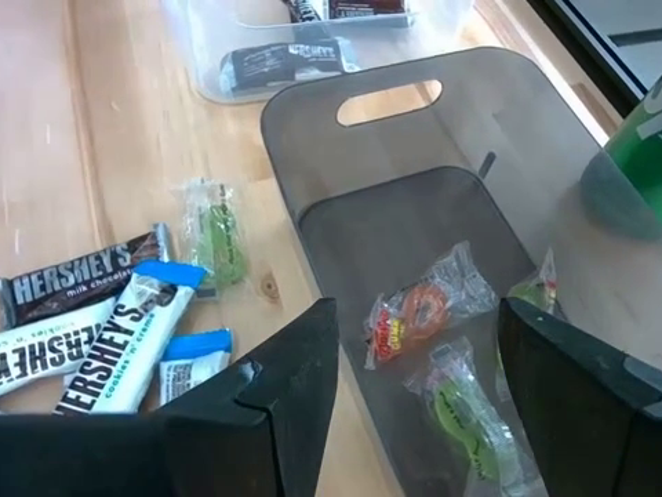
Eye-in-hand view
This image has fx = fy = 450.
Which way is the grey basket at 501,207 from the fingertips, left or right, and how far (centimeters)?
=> Right: 5.8 cm
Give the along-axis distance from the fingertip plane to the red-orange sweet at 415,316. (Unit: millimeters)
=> 97 mm
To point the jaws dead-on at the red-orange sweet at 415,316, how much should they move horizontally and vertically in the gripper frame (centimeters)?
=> Right: 0.3 cm; down: 5.4 cm
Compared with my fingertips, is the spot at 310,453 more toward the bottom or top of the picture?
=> Bottom
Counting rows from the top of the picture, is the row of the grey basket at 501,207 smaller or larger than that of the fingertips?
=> Smaller
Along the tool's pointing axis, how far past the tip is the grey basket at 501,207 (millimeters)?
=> 167 mm
